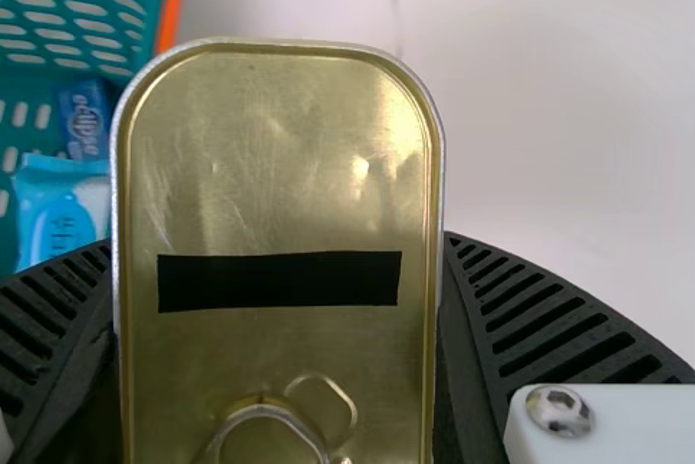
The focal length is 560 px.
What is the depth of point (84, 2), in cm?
34.8
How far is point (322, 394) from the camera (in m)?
0.099
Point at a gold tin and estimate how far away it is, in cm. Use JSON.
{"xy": [279, 388], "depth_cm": 9.8}
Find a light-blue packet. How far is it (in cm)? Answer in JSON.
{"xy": [62, 194], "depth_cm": 37.7}
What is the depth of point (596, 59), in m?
0.341
